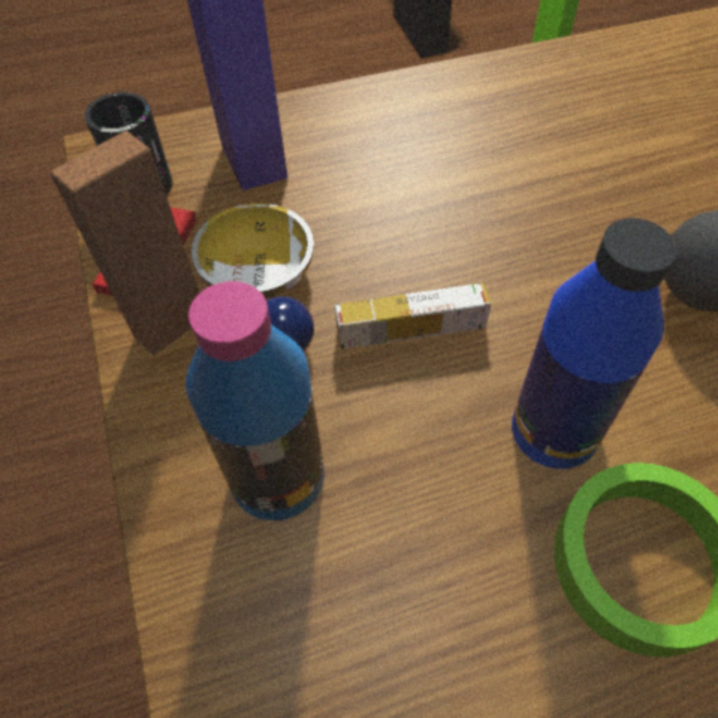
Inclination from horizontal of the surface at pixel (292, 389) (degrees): 65 degrees
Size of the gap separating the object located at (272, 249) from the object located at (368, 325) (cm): 3.6 cm
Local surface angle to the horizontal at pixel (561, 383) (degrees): 90 degrees
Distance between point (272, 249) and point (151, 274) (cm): 11.3 cm
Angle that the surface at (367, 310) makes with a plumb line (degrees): 90 degrees
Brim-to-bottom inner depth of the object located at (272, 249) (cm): 2.3 cm
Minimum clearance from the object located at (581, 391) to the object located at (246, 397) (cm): 11.5 cm
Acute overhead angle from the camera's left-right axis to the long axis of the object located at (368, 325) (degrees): 10 degrees
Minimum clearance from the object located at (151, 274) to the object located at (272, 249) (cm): 1.0 cm
